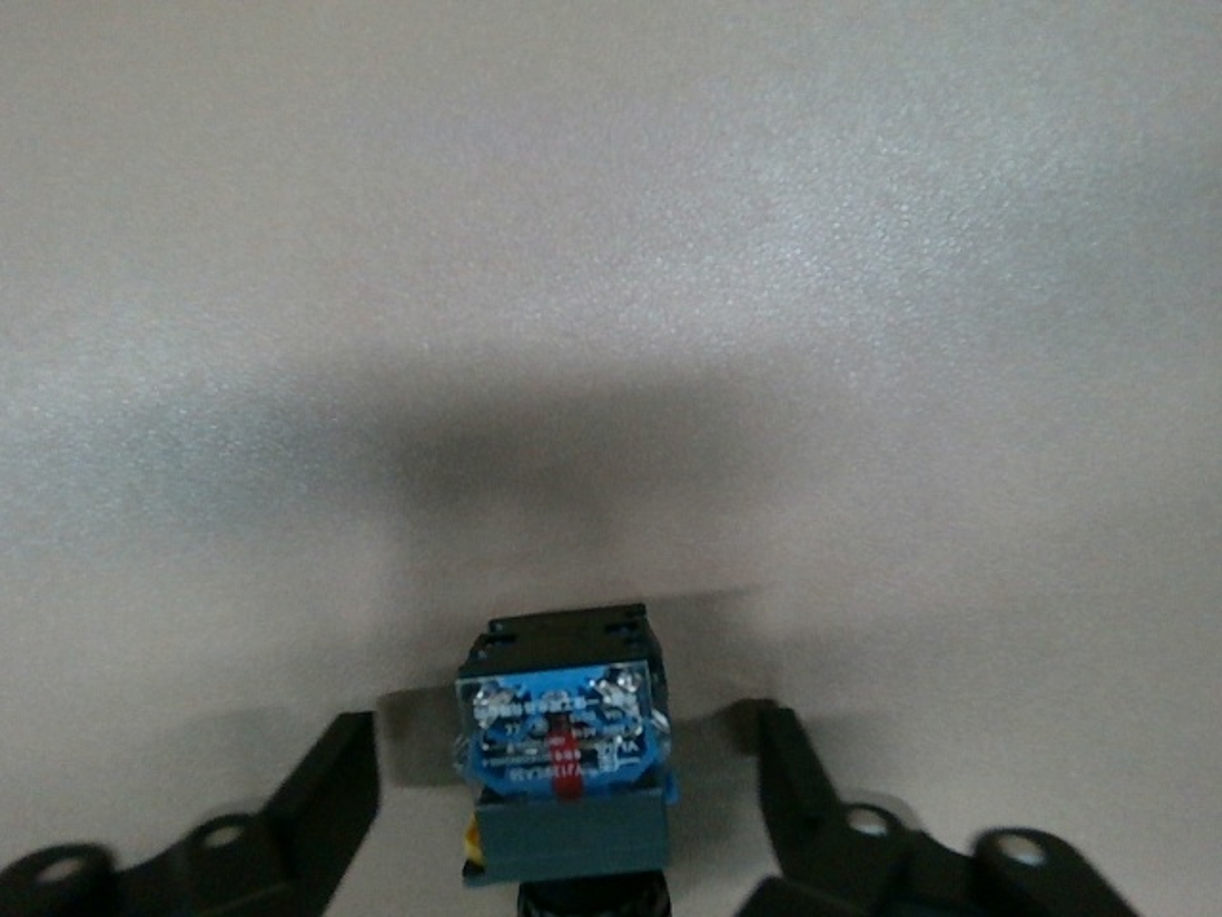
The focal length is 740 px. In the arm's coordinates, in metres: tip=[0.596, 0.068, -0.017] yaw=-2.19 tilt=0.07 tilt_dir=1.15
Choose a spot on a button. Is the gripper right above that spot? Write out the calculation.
Button: pixel (564, 753)
Going straight down, the gripper lands at: (566, 730)
Gap right in the picture ≈ 0.005 m
Gap up in the picture ≈ 0.014 m (as if seen from straight overhead; perspective puts the point's pixel below the landing spot)
Picture right, in the arm's axes = (cos(yaw), sin(yaw)) = (cos(-2.19), sin(-2.19)) = (-0.580, -0.814)
Picture up, in the arm's axes = (-sin(yaw), cos(yaw)) = (0.814, -0.580)
Move = gap right × picture right + gap up × picture up = 0.005 × (-0.580, -0.814) + 0.014 × (0.814, -0.580) = (0.008, -0.012) m
Target = tip + move = (0.596, 0.068) + (0.008, -0.012) = (0.604, 0.056) m
Length of the move = √(0.008² + (-0.012)²) = 0.014 m
Lined up (within 0.02 m)? 0.014 < 0.02, so yes
